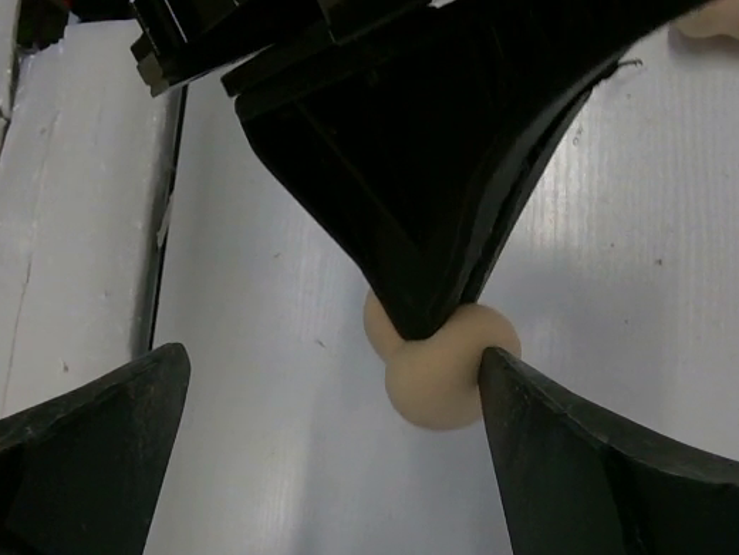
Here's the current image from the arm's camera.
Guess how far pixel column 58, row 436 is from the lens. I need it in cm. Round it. It's about 8 centimetres away.
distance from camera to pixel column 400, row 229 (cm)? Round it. About 13 centimetres from the camera.
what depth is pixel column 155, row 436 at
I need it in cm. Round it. That's 12 centimetres.
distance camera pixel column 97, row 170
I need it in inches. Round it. Roughly 14 inches from the viewpoint.
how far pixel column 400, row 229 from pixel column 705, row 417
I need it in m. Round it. I get 0.21 metres.
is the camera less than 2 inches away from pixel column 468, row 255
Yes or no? No
